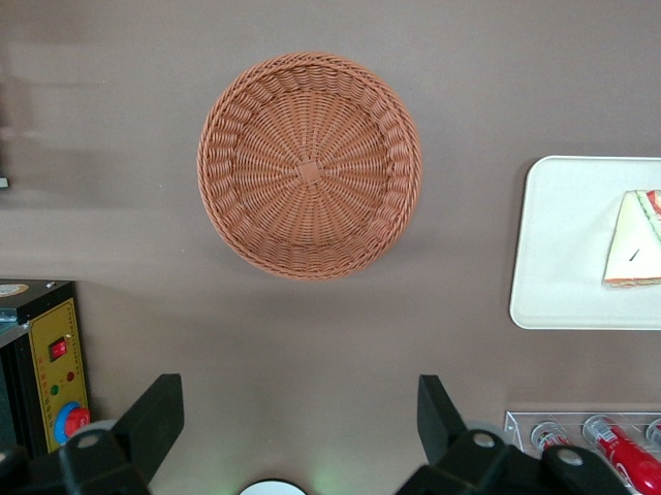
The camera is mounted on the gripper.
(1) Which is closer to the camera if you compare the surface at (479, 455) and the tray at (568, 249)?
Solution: the surface at (479, 455)
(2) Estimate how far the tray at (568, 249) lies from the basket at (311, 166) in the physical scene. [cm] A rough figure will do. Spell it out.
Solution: forty-one centimetres
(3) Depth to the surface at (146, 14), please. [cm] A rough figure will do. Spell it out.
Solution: fifty-three centimetres
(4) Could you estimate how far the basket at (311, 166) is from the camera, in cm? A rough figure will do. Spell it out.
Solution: fifty-six centimetres
